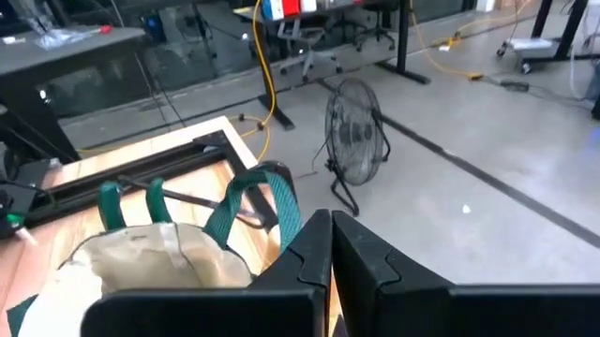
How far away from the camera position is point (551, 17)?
10.174 ft

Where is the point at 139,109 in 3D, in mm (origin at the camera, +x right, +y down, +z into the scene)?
(-1722, -603, 3118)

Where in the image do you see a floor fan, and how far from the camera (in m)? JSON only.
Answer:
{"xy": [354, 141], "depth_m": 1.580}

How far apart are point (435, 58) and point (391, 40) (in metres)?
0.824

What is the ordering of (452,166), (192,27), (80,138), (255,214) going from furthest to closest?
(192,27), (80,138), (452,166), (255,214)

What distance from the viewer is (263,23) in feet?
6.577

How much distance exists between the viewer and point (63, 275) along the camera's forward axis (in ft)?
0.664

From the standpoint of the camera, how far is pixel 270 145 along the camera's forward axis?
2.216 m

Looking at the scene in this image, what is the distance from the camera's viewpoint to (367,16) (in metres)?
4.004

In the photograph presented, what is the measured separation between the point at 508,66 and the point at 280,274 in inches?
138.90

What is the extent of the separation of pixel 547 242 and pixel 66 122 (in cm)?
400.0

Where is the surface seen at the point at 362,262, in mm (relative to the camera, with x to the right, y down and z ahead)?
(13, 21, 68)

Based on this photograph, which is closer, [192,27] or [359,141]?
[359,141]

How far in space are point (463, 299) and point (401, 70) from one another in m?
3.297

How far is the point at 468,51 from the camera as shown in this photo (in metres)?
3.307

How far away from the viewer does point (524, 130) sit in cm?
201.1

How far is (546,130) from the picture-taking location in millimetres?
1979

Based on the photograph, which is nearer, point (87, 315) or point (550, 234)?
point (87, 315)
